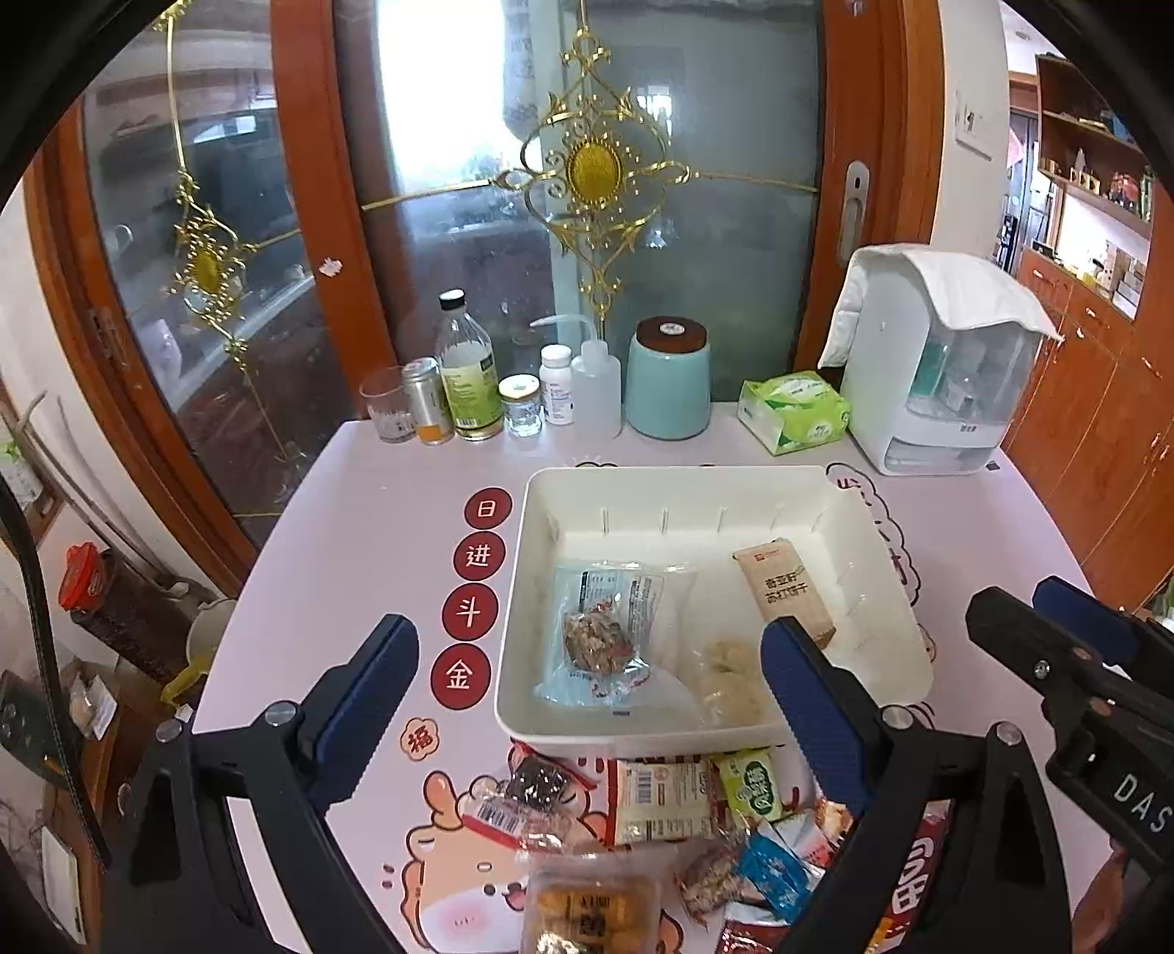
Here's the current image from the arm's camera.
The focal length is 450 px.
Switching sharp focus from the crumbly packet at column 726, row 682 to the bottles at column 469, row 382, should the focus distance move nearer or farther?
farther
Cutting a strip off one side of this photo to lose the crumbly packet at column 726, row 682 but keep the bottles at column 469, row 382, which side should I cut, right or left?
right
Were both items moved onto the same ray from the camera without changing their distances, which would be the occluder, the crumbly packet at column 726, row 682 or the bottles at column 469, row 382?
the crumbly packet
Which direction, right or left in the image, do you nudge the bottles at column 469, row 382 to move it nearer the crumbly packet at column 726, row 682?
right
